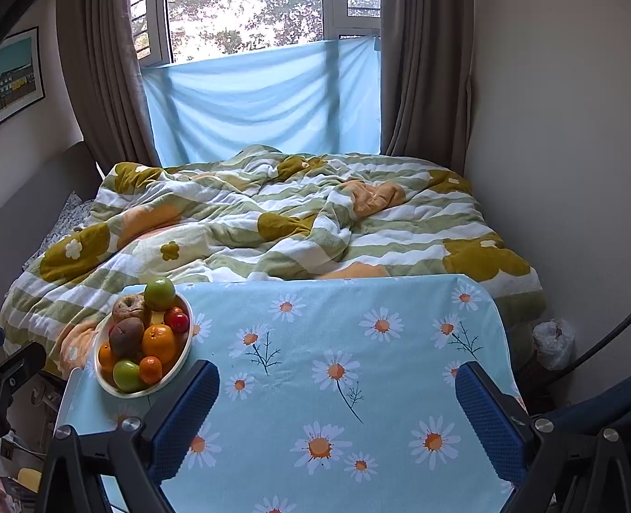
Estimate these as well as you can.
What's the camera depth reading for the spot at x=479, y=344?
About 34.1 centimetres.
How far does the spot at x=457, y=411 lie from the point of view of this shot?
About 27.6 centimetres.
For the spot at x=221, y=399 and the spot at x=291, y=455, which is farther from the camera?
The spot at x=221, y=399.
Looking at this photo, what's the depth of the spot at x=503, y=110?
About 81.9 centimetres.
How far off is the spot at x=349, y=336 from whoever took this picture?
About 37.7 centimetres.
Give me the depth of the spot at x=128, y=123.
About 115.1 centimetres.
